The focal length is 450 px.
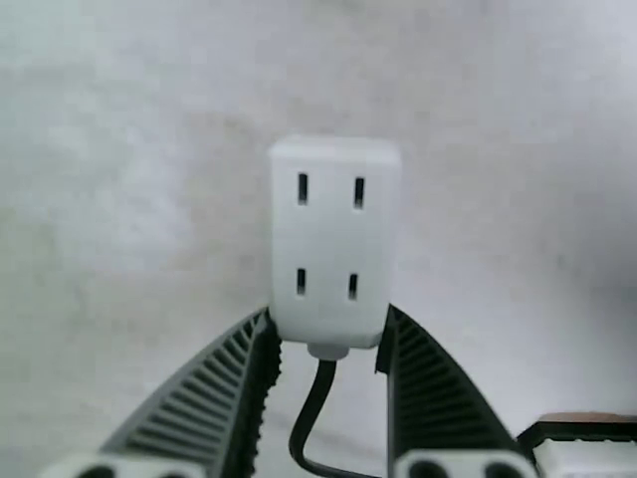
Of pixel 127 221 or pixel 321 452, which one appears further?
pixel 321 452

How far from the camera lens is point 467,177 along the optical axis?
0.134 metres

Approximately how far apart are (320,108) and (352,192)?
0.033 meters

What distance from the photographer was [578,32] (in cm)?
11.4

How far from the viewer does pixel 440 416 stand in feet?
0.283

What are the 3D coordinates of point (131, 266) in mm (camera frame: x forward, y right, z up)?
(141, -55, -10)

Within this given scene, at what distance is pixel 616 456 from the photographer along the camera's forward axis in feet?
0.633

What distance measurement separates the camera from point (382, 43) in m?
0.109

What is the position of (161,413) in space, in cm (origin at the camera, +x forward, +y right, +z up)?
(8.7, -2.8, -3.4)

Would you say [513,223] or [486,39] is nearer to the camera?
[486,39]

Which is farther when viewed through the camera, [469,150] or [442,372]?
[469,150]

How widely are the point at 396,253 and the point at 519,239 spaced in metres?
0.041

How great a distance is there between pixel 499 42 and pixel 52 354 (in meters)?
0.173

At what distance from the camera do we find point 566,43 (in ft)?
0.378

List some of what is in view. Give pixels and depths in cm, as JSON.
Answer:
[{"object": "outlet block", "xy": [333, 250], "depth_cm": 10.1}]

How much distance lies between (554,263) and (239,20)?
0.131m

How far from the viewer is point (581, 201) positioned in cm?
14.5

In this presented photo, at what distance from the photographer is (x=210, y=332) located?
0.160m
